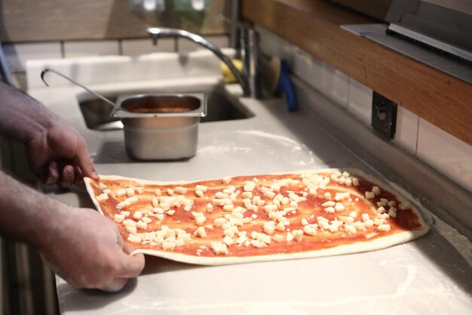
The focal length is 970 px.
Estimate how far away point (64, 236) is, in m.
1.15
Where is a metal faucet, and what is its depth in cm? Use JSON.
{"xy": [216, 51], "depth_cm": 191.9}
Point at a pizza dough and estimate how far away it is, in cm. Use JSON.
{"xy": [257, 217], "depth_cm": 136.8}
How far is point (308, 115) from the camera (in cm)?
179.9
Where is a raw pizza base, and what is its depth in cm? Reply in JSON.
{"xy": [278, 256], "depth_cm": 127.0}
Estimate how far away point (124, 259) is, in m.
1.19
